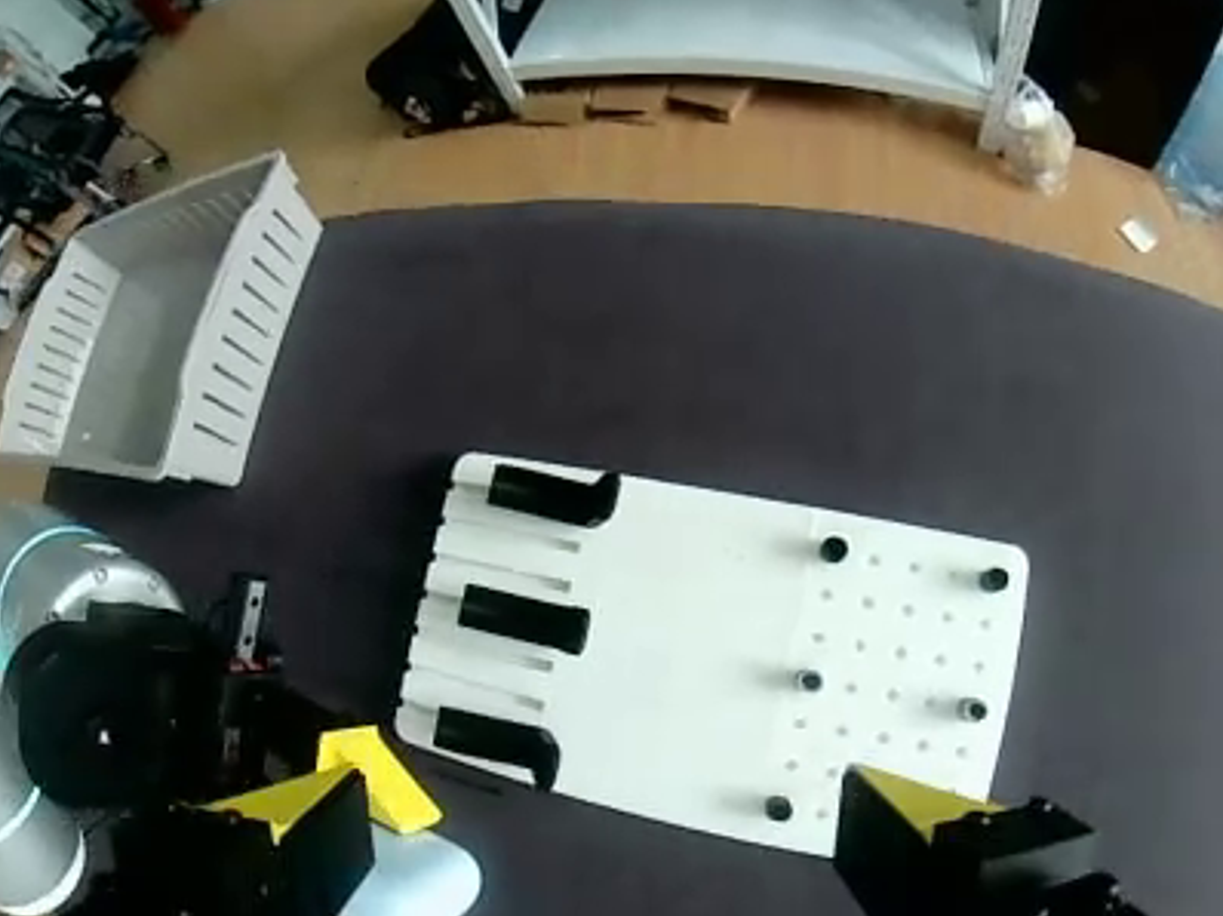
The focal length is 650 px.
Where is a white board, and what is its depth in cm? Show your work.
Position in the image: (683, 723)
Endpoints: (682, 823), (742, 497)
Size in the image = sqrt((742 - 682)**2 + (823 - 497)**2) = 331 px
True size ~ 15.7 cm
Depth = focal length * true size / size in the image = 650 * 15.7 / 331 = 30.8 cm
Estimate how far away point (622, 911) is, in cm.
28.8
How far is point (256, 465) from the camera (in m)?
0.386
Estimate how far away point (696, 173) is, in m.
1.206
